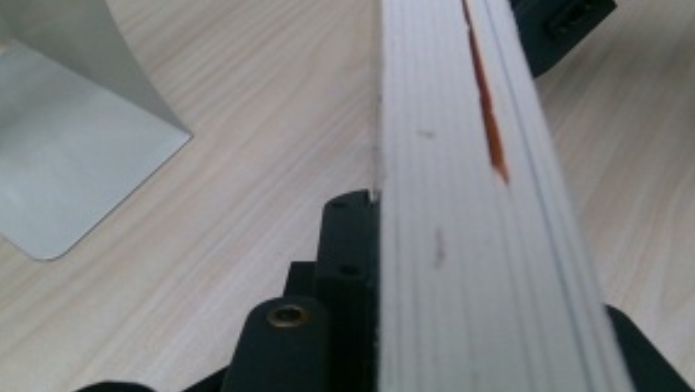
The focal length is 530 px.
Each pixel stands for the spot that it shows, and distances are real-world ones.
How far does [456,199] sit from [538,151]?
0.056 ft

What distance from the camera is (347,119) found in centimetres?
25.5

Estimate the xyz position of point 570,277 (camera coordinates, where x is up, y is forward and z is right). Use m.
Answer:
(-0.010, 0.064, 0.028)

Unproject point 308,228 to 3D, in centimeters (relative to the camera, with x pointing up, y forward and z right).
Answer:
(-1.4, 21.8, -1.6)

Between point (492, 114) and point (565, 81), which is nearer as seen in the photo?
point (492, 114)

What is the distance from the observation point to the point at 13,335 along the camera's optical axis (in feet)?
0.639

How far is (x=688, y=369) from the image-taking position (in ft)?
0.583

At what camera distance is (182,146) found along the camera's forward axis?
24.7 centimetres

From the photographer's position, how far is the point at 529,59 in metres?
0.185

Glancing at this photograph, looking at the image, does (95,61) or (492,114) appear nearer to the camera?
(492,114)

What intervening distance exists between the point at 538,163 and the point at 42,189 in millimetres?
226

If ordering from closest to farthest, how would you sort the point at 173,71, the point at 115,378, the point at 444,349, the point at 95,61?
1. the point at 444,349
2. the point at 115,378
3. the point at 95,61
4. the point at 173,71

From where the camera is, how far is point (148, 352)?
189mm

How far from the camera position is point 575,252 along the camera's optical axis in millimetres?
67

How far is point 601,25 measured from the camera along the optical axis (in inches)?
11.56

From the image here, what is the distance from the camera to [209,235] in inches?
8.57

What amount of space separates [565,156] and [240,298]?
156 millimetres

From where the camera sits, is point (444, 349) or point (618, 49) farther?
point (618, 49)

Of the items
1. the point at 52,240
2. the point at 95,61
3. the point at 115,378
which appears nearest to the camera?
the point at 115,378

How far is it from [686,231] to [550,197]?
0.178 m

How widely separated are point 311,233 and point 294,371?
0.147 m

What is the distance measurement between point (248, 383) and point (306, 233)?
14.9 centimetres

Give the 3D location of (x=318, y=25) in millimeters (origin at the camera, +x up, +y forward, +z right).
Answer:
(96, 300, -16)
